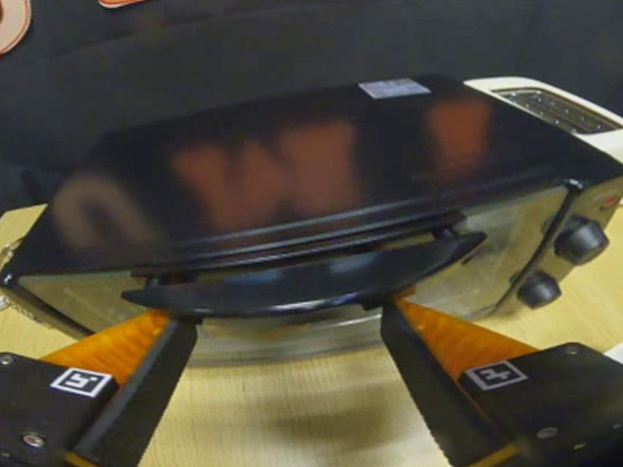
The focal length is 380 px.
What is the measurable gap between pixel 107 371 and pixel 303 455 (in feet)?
0.64

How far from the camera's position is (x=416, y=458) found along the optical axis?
0.21 m

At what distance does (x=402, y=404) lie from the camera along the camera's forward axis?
248mm

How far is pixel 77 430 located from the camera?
0.06m

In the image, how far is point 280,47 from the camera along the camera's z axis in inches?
20.06

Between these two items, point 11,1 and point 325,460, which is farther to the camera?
point 11,1

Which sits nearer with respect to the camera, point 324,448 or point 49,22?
point 324,448

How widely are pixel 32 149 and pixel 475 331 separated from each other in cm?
78.7

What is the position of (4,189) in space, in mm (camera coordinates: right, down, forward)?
(-708, -76, 606)

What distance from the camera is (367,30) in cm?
50.4

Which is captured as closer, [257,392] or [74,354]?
[74,354]

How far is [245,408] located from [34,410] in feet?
0.74

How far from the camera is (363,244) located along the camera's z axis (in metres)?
0.14

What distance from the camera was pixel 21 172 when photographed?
1.928ft

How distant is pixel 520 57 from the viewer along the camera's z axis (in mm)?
547

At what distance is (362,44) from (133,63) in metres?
0.37

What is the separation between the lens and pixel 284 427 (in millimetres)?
247

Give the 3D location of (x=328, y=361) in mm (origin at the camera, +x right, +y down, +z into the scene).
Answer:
(18, 109, 292)

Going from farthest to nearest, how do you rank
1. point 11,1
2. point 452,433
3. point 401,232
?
point 11,1 → point 401,232 → point 452,433

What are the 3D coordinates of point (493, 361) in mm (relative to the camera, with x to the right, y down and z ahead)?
(63, 44, 99)

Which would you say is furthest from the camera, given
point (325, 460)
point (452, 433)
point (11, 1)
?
point (11, 1)

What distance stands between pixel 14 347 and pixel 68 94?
45.2cm

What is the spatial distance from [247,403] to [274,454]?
2.17 inches
